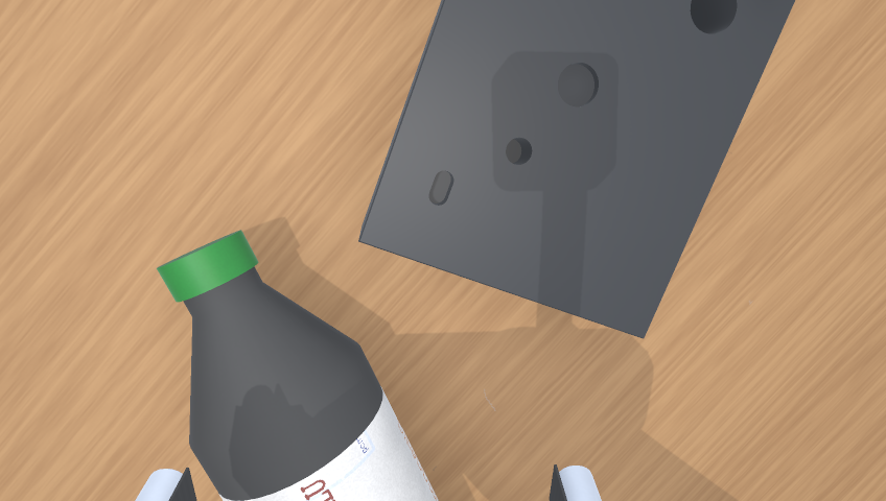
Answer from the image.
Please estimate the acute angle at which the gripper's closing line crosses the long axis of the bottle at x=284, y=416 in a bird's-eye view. About 66°.
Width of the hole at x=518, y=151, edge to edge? About 0.4 in.
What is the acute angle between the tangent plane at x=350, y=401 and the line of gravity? About 36°.
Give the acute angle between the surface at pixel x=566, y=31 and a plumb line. About 90°.
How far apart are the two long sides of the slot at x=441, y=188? About 0.3 in.
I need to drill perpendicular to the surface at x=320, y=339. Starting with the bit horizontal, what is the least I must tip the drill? About 18°.
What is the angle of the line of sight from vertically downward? About 13°.
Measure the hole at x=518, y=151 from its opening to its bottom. About 0.5 in.
